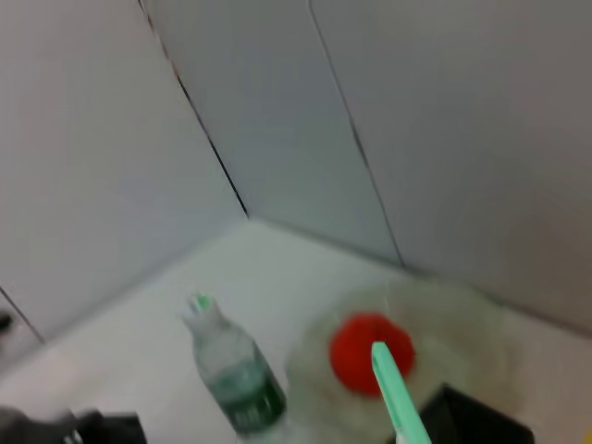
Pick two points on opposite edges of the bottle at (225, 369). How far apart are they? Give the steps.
True size: about 5.6 cm
Edge pixels: (205, 382), (258, 349)
Size in the image = sqrt((258 - 205)^2 + (382 - 349)^2) = 62 px
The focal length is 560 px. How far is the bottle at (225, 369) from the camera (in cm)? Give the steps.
Depth = focal length * true size / size in the image = 560 * 5.6 / 62 = 50.6 cm
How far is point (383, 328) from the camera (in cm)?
53.3
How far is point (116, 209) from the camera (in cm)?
92.5
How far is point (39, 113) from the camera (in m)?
0.826
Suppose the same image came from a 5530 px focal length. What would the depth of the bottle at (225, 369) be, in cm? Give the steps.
Depth = focal length * true size / size in the image = 5530 * 5.6 / 62 = 499.5 cm
